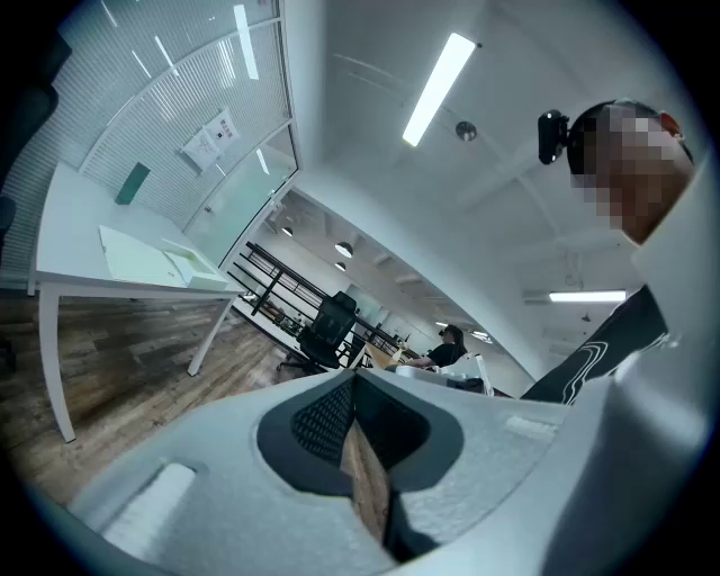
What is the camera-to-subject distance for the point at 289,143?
1.852m

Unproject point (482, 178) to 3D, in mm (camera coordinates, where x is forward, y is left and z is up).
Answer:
(2158, -2058, 1763)

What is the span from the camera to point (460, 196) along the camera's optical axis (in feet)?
8.801

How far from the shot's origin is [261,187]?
214.9 cm

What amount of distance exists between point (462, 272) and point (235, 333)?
3.899m

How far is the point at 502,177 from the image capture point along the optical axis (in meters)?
1.920

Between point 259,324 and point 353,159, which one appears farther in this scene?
point 353,159

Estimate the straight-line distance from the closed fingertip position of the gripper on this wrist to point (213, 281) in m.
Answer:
0.861

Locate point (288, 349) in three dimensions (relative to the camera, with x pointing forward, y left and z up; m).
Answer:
(2.292, 1.003, -0.943)

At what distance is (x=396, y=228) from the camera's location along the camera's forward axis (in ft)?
9.340

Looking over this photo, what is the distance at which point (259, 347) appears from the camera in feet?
6.286

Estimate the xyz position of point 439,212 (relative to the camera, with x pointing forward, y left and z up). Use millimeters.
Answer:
(3022, -1620, 1444)

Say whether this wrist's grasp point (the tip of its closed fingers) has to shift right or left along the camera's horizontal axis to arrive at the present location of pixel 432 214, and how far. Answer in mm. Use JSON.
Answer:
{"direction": "right", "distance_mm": 1450}

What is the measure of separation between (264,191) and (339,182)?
1.271m

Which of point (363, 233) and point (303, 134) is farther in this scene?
point (363, 233)

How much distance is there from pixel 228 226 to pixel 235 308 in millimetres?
1252

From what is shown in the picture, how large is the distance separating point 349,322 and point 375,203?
2083mm

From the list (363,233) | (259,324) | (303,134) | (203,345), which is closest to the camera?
(203,345)

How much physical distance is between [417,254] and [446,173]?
1563 millimetres

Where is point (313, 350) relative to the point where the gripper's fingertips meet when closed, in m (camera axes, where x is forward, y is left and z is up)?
(1.723, 0.510, -0.697)

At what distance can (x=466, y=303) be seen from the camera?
3.006 metres

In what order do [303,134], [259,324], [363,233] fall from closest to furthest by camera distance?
[303,134] < [259,324] < [363,233]

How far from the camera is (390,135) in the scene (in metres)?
2.309

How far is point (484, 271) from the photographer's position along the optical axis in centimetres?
313.4

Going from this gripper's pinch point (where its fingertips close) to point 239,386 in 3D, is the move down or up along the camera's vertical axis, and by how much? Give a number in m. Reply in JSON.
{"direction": "down", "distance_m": 0.792}

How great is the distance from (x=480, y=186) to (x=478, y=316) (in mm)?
2508

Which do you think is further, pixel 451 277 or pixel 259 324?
pixel 451 277
